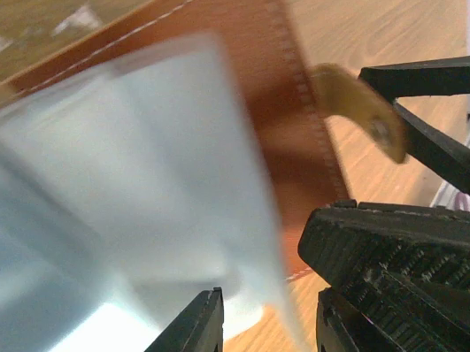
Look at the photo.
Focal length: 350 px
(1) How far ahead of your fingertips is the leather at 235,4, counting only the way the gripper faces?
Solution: 0.5 inches from the fingertips.
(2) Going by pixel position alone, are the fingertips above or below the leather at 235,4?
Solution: The fingertips appear below the leather at 235,4 in the image.
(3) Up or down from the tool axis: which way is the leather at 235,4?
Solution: You'd move up.
